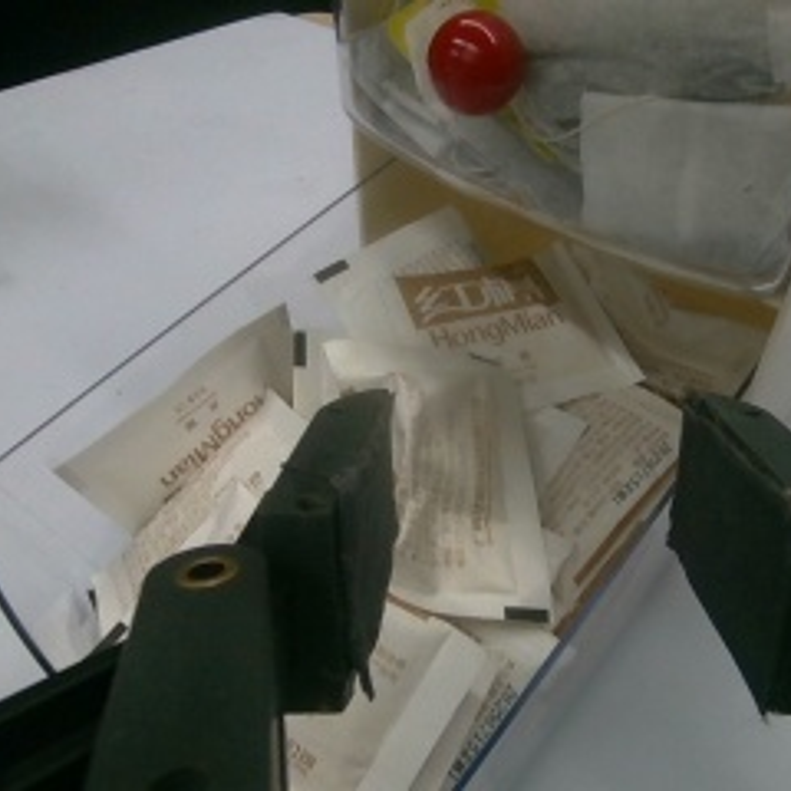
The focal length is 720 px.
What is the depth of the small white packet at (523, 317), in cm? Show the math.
Physical span ≈ 8.2 cm
Edges: (359, 251), (631, 361)
Apparent span = √((631 − 359)² + (361 − 251)²) = 293 px
Distance from the camera = focal length × physical span ÷ apparent span = 720 × 8.2 ÷ 293 = 20.2 cm
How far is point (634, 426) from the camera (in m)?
0.18
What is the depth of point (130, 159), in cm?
37.0
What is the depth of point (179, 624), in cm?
6.2
